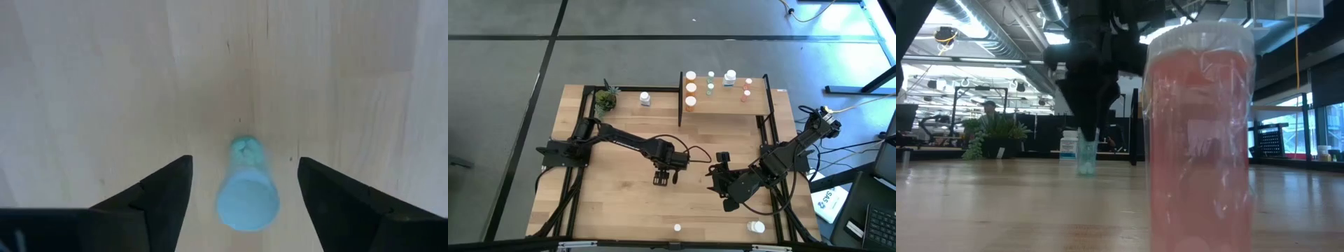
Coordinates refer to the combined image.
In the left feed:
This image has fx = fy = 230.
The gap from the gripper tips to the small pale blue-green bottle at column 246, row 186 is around 0.022 m.
